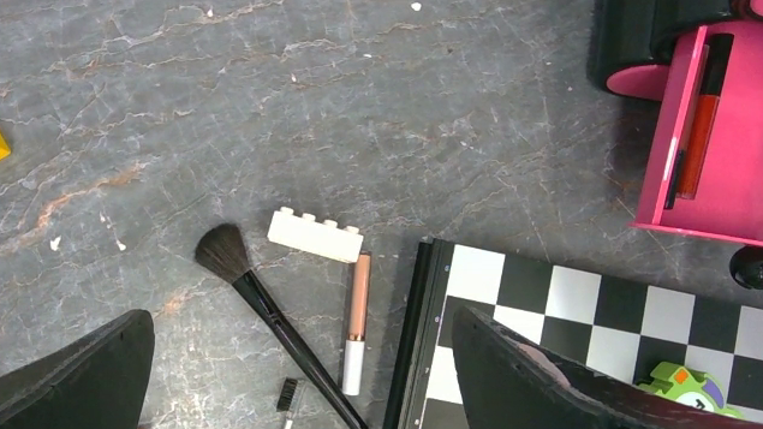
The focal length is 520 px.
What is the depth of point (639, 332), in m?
0.362
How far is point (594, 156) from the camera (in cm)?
40.4
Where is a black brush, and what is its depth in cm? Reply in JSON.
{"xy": [219, 255], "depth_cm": 36.6}
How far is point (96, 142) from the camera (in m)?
0.381
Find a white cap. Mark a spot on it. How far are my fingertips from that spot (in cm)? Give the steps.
Where the fingertips would meet: at (300, 321), depth ≈ 14.9 cm
White cap: at (353, 345), depth ≈ 37.4 cm
Forward = object depth - fingertip depth = 37.4 - 14.9 = 22.5 cm
Right of the fingertips ≈ 3.6 cm
Down from the fingertips ≈ 4.6 cm
Distance = sqrt(forward^2 + right^2 + down^2) = sqrt(22.5^2 + 3.6^2 + 4.6^2) = 23.2 cm
